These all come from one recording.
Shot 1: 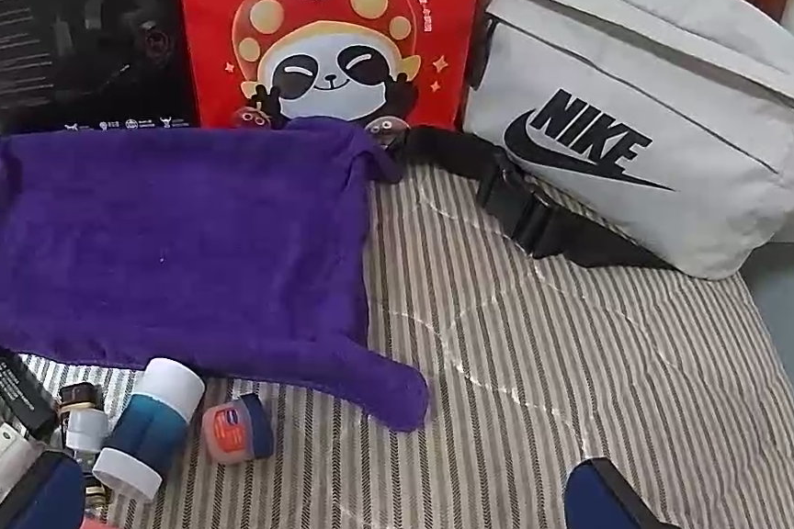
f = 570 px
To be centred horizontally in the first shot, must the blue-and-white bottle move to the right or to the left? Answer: Right
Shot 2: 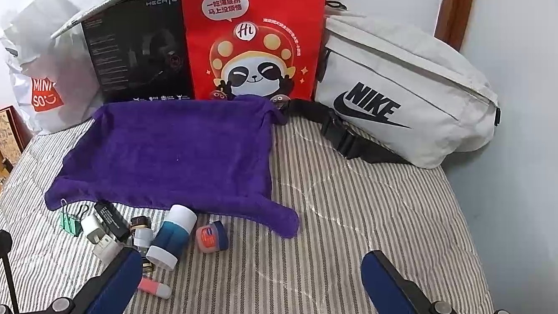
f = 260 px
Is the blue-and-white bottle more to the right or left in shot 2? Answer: Left
